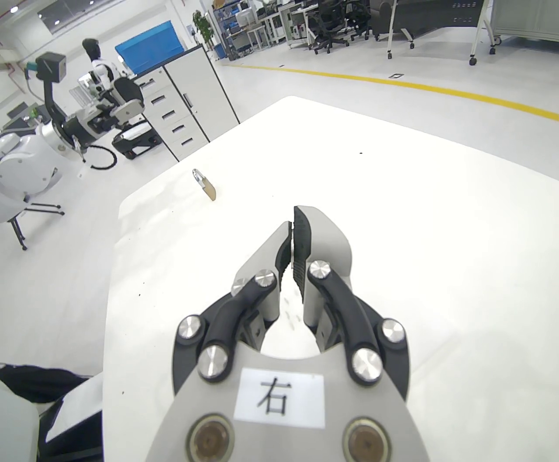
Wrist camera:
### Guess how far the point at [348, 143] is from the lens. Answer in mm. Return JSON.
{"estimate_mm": 375}

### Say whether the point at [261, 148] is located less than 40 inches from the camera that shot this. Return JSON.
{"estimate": true}

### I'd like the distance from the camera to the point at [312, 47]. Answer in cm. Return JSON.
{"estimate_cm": 381.5}

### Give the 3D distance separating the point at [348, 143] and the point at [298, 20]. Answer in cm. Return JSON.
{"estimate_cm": 529.1}

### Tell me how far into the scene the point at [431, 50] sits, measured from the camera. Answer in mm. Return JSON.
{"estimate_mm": 2158}

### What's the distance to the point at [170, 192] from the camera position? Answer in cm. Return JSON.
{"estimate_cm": 52.9}

